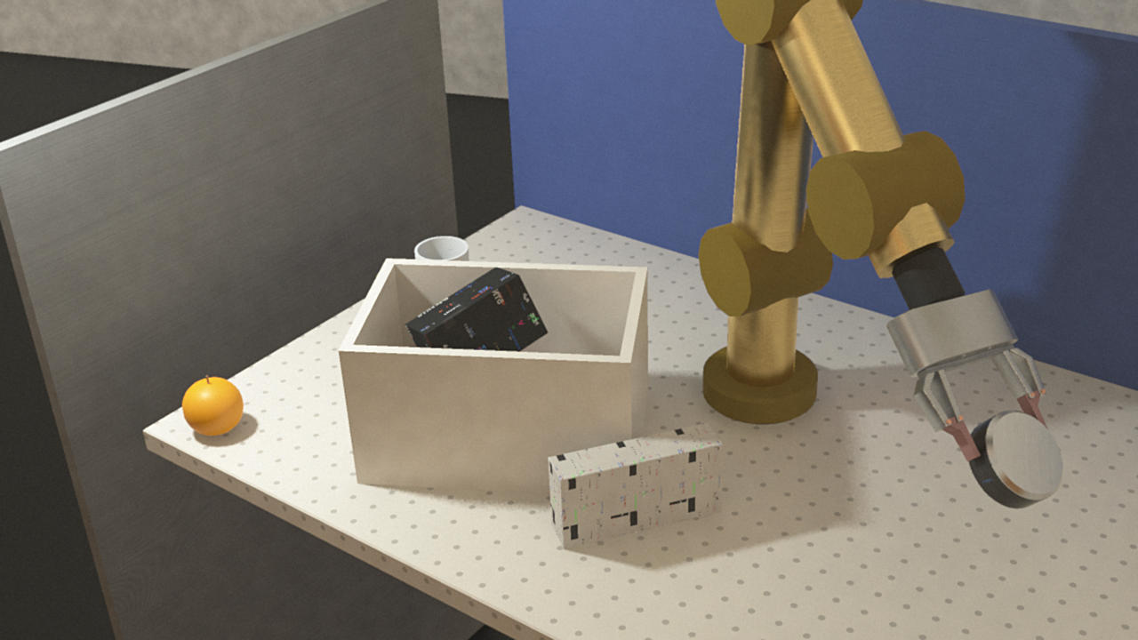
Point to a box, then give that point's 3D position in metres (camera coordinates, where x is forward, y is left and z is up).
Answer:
(636,484), at (1.363, -0.067, -0.165)

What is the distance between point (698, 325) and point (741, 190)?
0.331m

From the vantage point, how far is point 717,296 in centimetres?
151.7

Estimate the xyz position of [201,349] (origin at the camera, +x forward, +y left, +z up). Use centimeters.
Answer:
(182.9, 49.3, -4.0)

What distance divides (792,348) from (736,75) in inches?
15.33

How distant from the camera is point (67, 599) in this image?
272.1 cm

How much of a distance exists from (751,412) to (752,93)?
0.371m

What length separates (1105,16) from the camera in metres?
4.168

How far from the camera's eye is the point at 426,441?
56.67 inches

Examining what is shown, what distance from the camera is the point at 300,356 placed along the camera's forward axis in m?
1.711

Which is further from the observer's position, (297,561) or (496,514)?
(297,561)

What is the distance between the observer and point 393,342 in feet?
5.129

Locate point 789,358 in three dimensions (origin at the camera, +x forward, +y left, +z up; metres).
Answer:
(1.549, -0.251, -0.044)

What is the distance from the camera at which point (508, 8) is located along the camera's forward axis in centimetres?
190.9

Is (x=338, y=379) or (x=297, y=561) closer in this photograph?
(x=338, y=379)

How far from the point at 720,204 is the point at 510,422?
56.1 centimetres

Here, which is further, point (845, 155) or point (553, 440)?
point (553, 440)

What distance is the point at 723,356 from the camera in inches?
63.48
